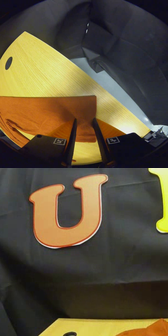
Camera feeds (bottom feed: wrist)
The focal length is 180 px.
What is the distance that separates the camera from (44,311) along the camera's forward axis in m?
0.78

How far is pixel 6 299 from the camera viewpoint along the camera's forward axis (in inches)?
29.86

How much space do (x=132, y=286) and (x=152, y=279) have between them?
0.07 m

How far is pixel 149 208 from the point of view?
0.54 metres

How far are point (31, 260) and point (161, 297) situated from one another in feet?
1.70

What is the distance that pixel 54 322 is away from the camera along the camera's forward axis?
73.6 centimetres

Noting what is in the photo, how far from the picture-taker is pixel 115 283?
588mm

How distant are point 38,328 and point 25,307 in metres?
0.13

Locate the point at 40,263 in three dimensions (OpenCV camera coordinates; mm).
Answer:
(-171, 42, 696)

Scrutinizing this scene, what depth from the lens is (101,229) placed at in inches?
23.65

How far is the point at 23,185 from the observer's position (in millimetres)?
753

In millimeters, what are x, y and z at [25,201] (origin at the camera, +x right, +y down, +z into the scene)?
(-267, -260, 738)

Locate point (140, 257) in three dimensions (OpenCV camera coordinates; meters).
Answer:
(0.176, 0.018, 0.548)

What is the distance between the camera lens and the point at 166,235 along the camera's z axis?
0.51 metres

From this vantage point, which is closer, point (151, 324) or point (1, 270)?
point (151, 324)

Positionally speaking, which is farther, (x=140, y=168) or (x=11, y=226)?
(x=11, y=226)

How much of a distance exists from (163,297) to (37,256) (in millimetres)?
504

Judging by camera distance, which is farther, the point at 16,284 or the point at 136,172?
the point at 16,284

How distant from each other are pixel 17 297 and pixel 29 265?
19.4 cm

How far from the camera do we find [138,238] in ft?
1.80

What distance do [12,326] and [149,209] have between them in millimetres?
778
